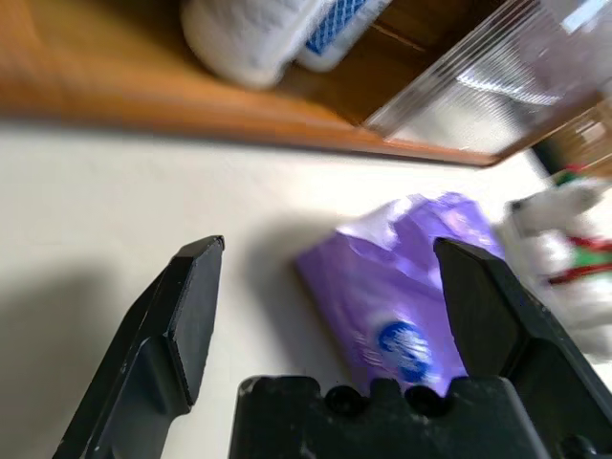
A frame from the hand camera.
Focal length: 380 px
<question>Say the depth of the surface at 94,249. Report lengths in centimetres. Leave out the unit.</question>
<answer>12.2</answer>
<question>Say the depth of the surface at 565,269. Report lengths in centimetres. Leave out the unit.</question>
<answer>30.0</answer>
<question>Say the depth of the surface at 395,247. Report lengths in centimetres. Leave out the unit.</question>
<answer>16.1</answer>
<question>Say the depth of the surface at 278,202. Report lengths in centimetres. Leave out the unit.</question>
<answer>18.8</answer>
<question>Say the depth of the surface at 330,31. Report lengths in centimetres. Leave out the unit.</question>
<answer>19.4</answer>
<question>Say the depth of the surface at 428,409. Report lengths in centimetres. Leave out the unit.</question>
<answer>6.1</answer>
